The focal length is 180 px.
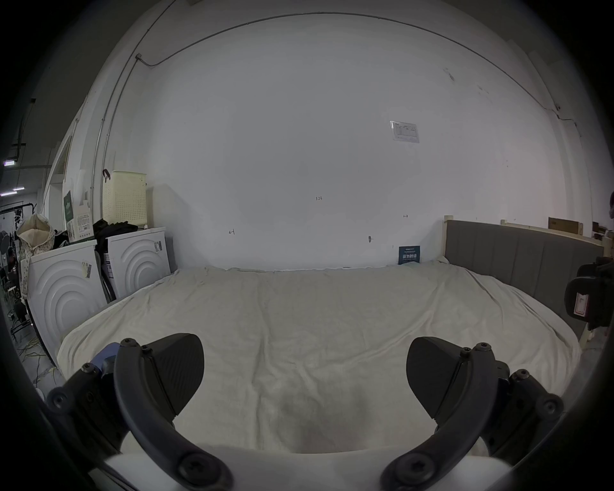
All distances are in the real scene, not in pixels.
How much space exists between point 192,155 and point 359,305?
1574mm

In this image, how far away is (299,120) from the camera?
107.8 cm

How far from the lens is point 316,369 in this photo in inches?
13.98

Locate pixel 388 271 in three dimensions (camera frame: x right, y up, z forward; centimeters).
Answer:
(47.7, -14.8, 99.9)

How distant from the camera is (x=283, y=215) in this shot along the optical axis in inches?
47.40

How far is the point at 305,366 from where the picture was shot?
366 mm

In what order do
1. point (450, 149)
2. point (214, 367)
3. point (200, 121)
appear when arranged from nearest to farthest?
1. point (214, 367)
2. point (450, 149)
3. point (200, 121)

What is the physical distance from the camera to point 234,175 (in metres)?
1.18

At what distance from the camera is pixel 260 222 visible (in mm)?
1224

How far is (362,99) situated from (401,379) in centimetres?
155.2

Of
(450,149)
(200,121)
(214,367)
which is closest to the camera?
(214,367)

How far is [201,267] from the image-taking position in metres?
1.21

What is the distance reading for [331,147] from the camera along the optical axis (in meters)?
1.10

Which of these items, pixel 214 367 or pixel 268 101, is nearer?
pixel 214 367

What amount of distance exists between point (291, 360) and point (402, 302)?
47.2 cm

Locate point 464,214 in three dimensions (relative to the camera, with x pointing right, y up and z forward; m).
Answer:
(1.256, 0.252, 1.087)

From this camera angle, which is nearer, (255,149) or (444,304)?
(444,304)

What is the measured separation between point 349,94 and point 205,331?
1.61m

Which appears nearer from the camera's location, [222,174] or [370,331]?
[370,331]

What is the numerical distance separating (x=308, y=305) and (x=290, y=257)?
0.61 m

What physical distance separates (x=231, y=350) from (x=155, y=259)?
115.0cm

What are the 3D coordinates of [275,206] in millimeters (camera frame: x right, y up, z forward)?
(-216, 273, 1198)

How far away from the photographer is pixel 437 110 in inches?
37.46
